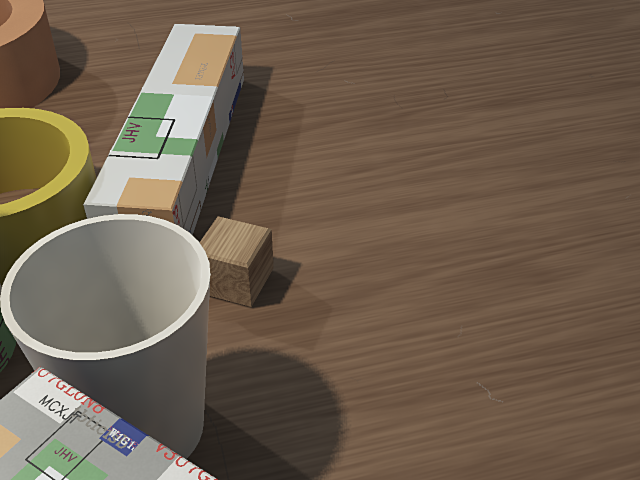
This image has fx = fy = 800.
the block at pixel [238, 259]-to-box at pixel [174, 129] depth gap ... 5.9 cm
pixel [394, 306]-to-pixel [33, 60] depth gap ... 11.8 cm
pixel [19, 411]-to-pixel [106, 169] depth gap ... 17.2 cm
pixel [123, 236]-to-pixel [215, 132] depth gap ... 15.8 cm
